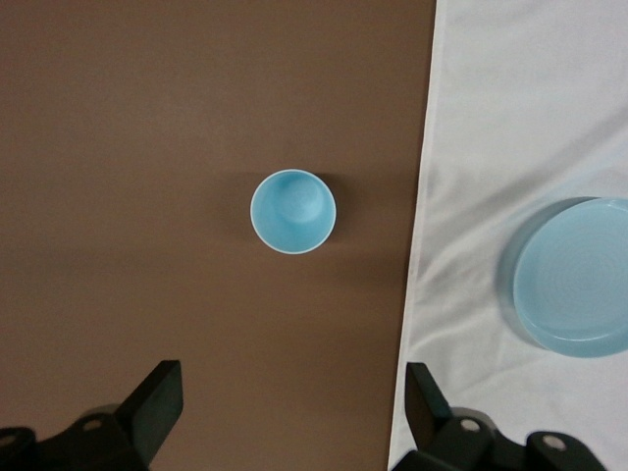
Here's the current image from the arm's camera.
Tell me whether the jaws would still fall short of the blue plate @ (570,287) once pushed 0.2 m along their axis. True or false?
true
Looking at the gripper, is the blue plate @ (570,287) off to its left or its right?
right
